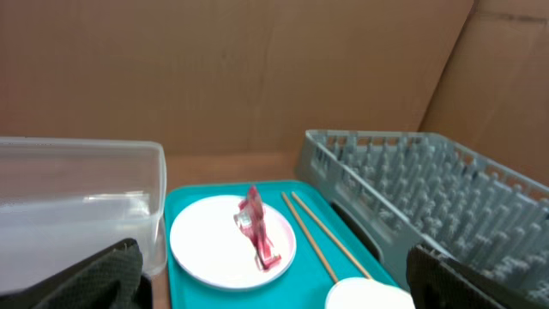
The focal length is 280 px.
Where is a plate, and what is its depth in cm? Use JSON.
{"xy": [212, 249], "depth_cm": 40.6}
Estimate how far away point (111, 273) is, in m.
0.08
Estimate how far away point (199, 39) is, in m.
0.56
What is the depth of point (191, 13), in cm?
52.7
